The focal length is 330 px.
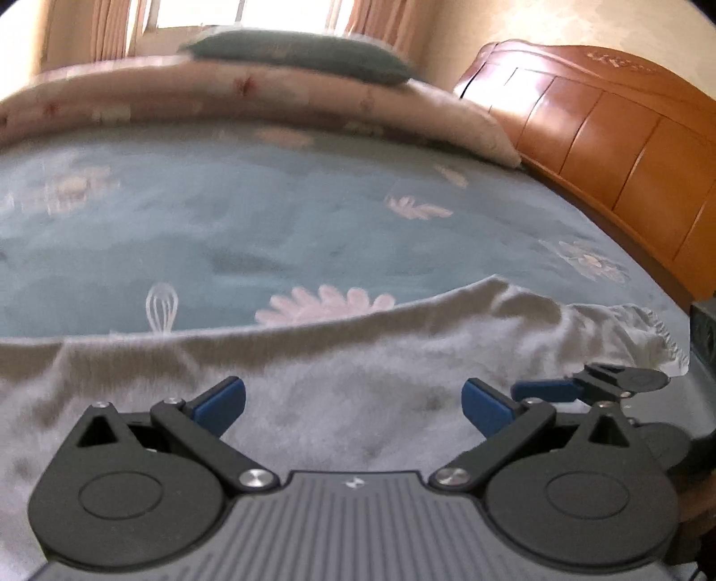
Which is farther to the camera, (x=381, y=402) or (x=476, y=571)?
(x=381, y=402)

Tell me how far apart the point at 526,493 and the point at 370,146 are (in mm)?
804

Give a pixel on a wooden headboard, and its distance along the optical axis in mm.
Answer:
[604, 134], 726 mm

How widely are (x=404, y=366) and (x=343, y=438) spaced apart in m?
0.075

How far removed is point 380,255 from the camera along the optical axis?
0.361 meters

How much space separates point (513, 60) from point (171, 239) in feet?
5.209

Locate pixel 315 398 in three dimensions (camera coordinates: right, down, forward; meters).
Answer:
(-0.025, 0.061, 0.202)

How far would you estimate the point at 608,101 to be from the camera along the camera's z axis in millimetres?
701

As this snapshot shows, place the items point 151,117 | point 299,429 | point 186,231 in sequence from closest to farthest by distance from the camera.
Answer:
point 299,429
point 186,231
point 151,117

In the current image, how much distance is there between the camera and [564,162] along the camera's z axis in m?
0.882

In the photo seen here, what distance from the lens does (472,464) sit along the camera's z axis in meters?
0.064

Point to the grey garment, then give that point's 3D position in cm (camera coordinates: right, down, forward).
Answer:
(358, 366), at (0.2, 4.5, 22.9)

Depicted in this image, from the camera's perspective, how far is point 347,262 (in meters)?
0.339

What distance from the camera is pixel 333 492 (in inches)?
2.20

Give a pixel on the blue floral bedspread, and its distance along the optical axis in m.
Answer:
(268, 214), 0.378 m

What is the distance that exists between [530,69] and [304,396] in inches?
60.02

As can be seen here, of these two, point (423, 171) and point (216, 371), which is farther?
point (423, 171)

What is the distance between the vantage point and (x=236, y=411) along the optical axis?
124mm

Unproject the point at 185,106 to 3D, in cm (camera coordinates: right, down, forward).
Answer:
(-43.4, -49.8, 66.2)

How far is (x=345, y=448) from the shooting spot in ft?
0.587
